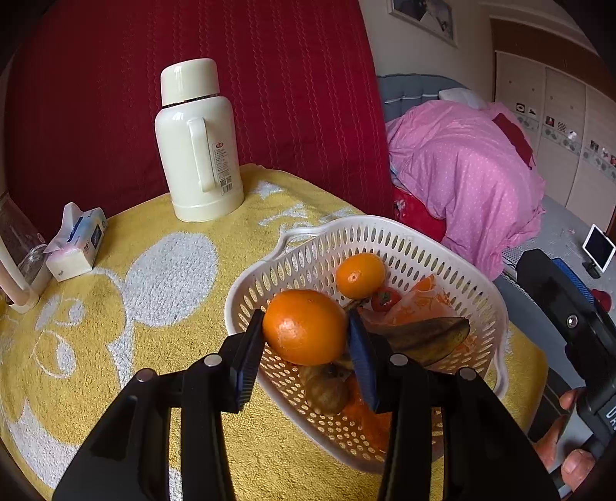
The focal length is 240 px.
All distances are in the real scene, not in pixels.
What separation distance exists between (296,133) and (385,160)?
0.491 m

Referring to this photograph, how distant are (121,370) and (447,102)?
179.7 centimetres

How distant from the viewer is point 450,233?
88.2cm

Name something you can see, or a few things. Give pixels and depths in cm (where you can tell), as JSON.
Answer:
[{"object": "brown fruit", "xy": [327, 391], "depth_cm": 12.0}, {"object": "white perforated basket", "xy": [481, 293], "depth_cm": 14.8}, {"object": "cream thermos", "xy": [198, 143], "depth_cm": 24.3}, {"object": "dark overripe banana", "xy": [420, 335], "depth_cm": 11.7}, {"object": "tissue pack", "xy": [77, 243]}, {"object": "yellow towel-covered table", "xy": [116, 308], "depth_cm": 20.3}]

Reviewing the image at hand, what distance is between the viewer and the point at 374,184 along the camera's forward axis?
3.568 feet

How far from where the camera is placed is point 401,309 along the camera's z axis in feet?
0.520

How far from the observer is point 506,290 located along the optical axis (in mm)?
751

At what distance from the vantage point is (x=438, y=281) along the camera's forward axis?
6.73 inches

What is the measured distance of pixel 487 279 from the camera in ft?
0.473

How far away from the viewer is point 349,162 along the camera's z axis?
38.83 inches

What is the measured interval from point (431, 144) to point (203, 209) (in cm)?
111.5

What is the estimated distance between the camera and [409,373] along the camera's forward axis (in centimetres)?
6.9

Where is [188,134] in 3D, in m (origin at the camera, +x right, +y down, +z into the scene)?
(-0.155, -0.158, 0.256)

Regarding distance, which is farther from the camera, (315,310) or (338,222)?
(338,222)

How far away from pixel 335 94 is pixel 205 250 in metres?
0.926

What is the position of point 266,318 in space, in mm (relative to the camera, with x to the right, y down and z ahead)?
(-18, 29, 105)

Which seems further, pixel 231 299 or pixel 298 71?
pixel 298 71

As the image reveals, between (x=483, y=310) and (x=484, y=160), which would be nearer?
(x=483, y=310)
